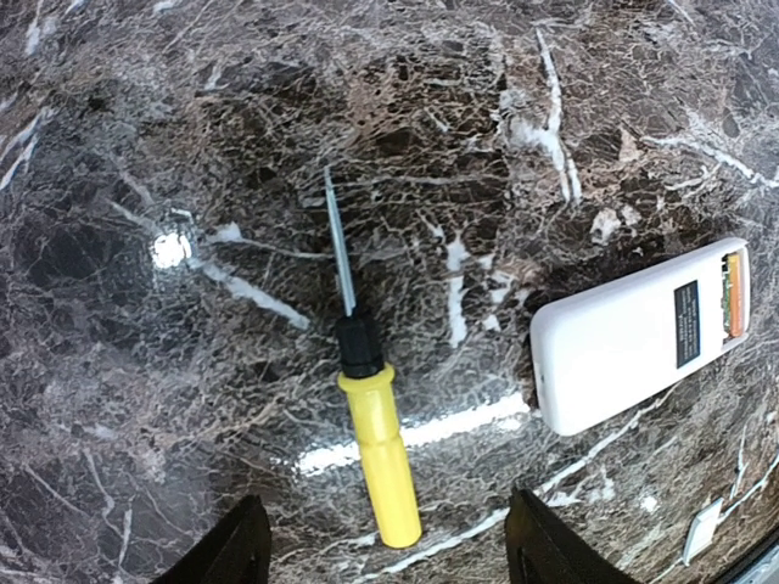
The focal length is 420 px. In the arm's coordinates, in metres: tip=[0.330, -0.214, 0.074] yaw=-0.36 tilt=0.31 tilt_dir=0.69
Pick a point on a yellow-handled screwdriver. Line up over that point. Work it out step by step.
Yellow-handled screwdriver: pixel (379, 439)
Going straight down, the gripper lands at: (368, 435)
Offset right in the picture: about 0.003 m
Offset up in the picture: about -0.003 m
Picture right, in the arm's axes = (cos(yaw), sin(yaw)) = (cos(-0.36), sin(-0.36)) = (0.936, -0.352)
Picture up, in the arm's axes = (-sin(yaw), cos(yaw)) = (0.352, 0.936)
Move = offset right * picture right + offset up * picture up = 0.003 * (0.936, -0.352) + (-0.003) * (0.352, 0.936) = (0.002, -0.004) m
New position = tip + move = (0.330, -0.214) + (0.002, -0.004) = (0.332, -0.218) m
Length of the move = sqrt(0.002^2 + (-0.004)^2) = 0.004 m
Lined up before the move (within 0.02 m)? 0.004 < 0.02, so yes
